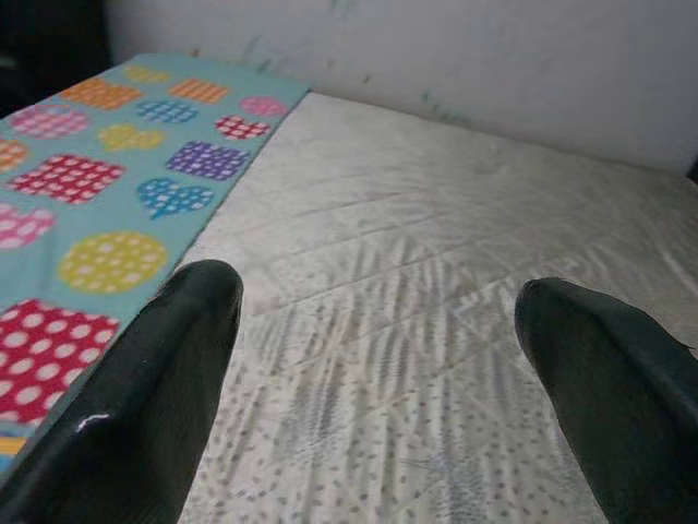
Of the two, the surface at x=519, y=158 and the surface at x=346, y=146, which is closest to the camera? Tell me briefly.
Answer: The surface at x=346, y=146, by the look of it.
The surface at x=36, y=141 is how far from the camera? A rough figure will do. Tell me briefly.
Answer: That's 0.82 m.
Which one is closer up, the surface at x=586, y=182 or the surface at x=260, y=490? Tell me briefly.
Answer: The surface at x=260, y=490 is closer to the camera.
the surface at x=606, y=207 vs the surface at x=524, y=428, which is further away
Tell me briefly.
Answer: The surface at x=606, y=207 is more distant.
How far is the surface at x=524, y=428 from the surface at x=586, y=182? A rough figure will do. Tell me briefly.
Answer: It comes to 0.90 m.
